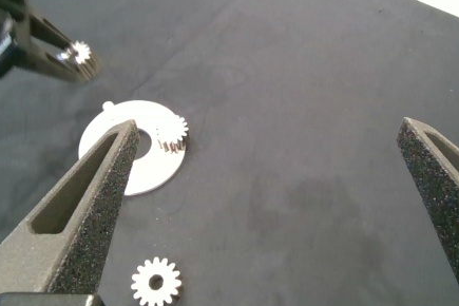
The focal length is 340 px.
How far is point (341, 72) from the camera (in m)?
0.533
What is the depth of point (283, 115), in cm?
49.1
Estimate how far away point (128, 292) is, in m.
0.372
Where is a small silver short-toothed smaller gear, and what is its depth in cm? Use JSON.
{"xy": [158, 283], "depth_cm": 37.0}
